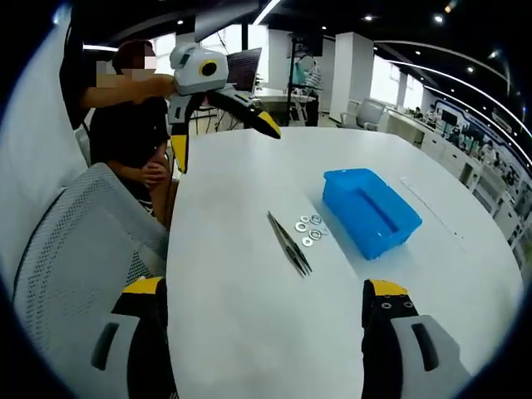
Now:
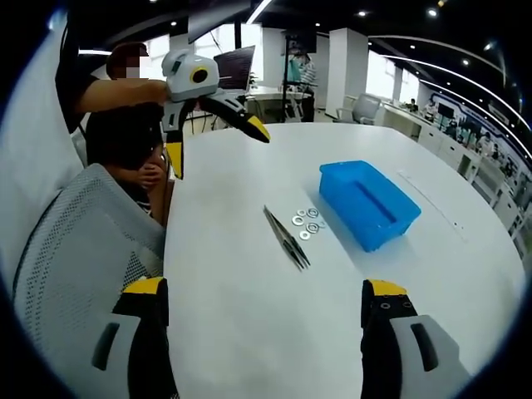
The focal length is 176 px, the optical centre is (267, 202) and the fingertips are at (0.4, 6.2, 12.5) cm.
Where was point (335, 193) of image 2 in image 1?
[338, 200]
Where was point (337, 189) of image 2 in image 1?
[340, 197]
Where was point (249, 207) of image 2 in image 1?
[252, 210]
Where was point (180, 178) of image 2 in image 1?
[184, 172]
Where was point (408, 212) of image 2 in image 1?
[409, 221]
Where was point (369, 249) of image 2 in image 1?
[370, 257]
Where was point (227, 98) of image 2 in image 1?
[236, 93]
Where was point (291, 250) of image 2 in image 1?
[294, 256]
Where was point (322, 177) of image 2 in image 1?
[326, 184]
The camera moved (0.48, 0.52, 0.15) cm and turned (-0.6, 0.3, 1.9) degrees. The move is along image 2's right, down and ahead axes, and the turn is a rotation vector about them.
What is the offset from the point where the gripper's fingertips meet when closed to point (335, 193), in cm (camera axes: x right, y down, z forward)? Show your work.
In image 1: (338, 200)
Lens distortion: small
With the camera's turn undone = (338, 200) rotated by (0.6, -0.3, -1.9) degrees = (337, 196)
Parallax in y = 196 - 193 = 3 px, too small to triangulate
Estimated depth ≈ 26.9 cm
Right of the camera ≈ 11.0 cm
Down from the camera ≈ -1.6 cm
From the fingertips = (right, down, depth) - fingertips = (11.0, -1.6, 26.9) - (0.4, 6.2, 12.5) = (10.6, -7.8, 14.4) cm
Between the fingers? no
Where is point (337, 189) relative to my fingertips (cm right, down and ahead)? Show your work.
In image 1: (340, 197)
Lens distortion: small
With the camera's turn undone = (340, 197) rotated by (0.6, -0.3, -1.9) degrees = (339, 193)
Parallax in y = 193 - 189 = 4 px, too small to triangulate
Estimated depth ≈ 26.0 cm
Right of the camera ≈ 11.1 cm
Down from the camera ≈ -2.0 cm
From the fingertips = (right, down, depth) - fingertips = (11.1, -2.0, 26.0) - (0.4, 6.2, 12.5) = (10.7, -8.2, 13.5) cm
Between the fingers? no
